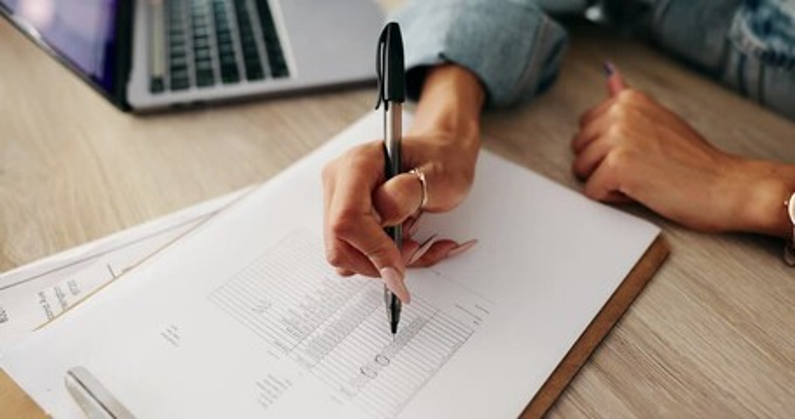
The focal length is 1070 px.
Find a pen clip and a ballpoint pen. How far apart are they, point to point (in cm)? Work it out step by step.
Pen clip: pixel (390, 67), depth ~ 47.3 cm
Ballpoint pen: pixel (394, 131), depth ~ 48.8 cm
Gap in the image plane ~ 2.7 cm
Depth gap = 48.8 - 47.3 = 1.5 cm
Total distance = sqrt(gap in the image plane**2 + depth gap**2) = sqrt(2.7**2 + 1.5**2) = 3.1 cm
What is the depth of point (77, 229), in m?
0.54
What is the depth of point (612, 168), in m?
0.54
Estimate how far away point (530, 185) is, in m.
0.55
